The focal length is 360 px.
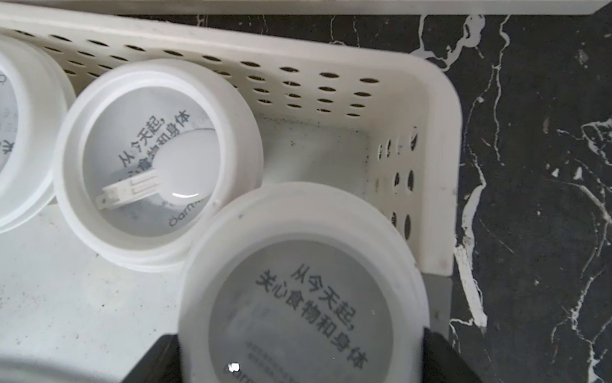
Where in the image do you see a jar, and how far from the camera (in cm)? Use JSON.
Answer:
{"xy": [299, 323], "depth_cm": 8.7}

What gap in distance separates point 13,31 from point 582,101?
27.4 cm

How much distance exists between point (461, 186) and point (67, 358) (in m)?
0.226

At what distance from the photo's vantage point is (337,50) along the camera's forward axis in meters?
0.121

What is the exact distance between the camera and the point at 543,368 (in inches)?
7.92

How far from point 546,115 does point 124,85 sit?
211mm

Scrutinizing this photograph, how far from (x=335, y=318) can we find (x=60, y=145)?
4.14 inches

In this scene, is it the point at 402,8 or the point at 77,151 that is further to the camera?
the point at 402,8

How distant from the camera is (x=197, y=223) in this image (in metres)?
0.123

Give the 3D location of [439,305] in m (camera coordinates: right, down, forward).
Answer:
(0.041, 0.032, 0.117)

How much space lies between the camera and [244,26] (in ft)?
0.658

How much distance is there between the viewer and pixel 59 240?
202 mm

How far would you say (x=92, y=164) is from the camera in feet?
0.419

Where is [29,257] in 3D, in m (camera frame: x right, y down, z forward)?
(-0.151, 0.033, 0.202)

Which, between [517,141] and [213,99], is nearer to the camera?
[213,99]

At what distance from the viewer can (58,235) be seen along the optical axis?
0.202m

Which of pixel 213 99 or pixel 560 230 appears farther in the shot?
pixel 560 230

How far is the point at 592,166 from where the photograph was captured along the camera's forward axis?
0.199m
